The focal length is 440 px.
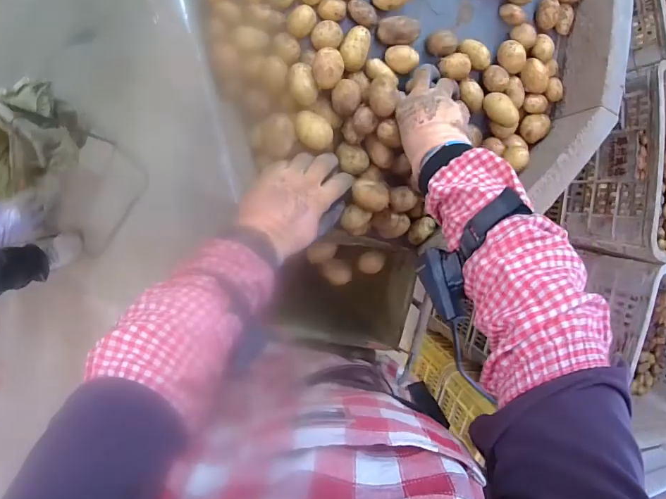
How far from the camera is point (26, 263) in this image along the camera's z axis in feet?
3.227

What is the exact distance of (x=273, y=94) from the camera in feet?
1.609

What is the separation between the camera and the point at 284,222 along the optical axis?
0.479 metres

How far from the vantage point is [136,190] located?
134.1cm

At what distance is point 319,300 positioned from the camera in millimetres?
945

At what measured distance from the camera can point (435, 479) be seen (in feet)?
0.704

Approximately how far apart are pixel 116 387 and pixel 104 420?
0.028m

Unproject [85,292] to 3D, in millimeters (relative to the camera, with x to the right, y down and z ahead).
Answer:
(-847, 161, 1326)

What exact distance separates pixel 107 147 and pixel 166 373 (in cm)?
119.7

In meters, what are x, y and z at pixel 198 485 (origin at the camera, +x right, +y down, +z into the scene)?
(-0.069, 0.136, 0.213)

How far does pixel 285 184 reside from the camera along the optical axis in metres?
0.480

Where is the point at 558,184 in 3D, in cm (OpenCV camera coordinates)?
(29.2, -7.5, 49.7)

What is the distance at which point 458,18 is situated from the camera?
50.6 cm

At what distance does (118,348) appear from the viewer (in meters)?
0.289

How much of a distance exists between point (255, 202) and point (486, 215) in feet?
0.828

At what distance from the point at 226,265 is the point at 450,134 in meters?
0.267
